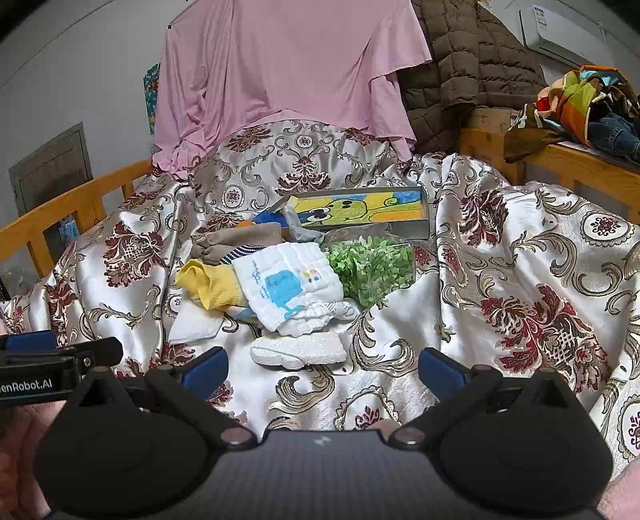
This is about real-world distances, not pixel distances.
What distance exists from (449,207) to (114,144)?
62.82 inches

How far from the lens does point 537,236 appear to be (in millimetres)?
345

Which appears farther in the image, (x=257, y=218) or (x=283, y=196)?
(x=283, y=196)

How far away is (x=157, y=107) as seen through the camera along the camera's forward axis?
104.1 centimetres

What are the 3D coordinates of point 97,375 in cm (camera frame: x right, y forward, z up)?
(-6.8, 6.6, -2.9)

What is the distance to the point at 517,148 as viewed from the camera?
0.516 m

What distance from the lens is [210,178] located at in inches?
30.85

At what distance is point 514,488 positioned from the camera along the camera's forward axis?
34 mm

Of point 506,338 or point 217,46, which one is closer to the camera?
point 506,338

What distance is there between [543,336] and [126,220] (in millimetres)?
674

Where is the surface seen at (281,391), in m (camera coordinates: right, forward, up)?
(-0.039, 0.254, -0.102)

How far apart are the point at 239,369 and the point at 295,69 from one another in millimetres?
1223

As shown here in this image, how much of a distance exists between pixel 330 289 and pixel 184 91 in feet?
4.131

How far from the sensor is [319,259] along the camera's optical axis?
36.7 centimetres

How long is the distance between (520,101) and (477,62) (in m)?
0.176

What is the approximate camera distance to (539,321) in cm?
27.2

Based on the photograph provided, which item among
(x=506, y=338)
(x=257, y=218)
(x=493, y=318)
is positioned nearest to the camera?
(x=506, y=338)

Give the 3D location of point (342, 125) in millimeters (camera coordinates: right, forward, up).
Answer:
(73, 1106, 632)

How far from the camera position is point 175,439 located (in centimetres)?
4.9

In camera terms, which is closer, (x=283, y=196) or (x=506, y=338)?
(x=506, y=338)

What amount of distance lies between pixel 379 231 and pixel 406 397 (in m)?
0.283

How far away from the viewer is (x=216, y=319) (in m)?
0.322

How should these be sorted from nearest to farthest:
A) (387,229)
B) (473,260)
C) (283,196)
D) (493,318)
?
(493,318) → (473,260) → (387,229) → (283,196)
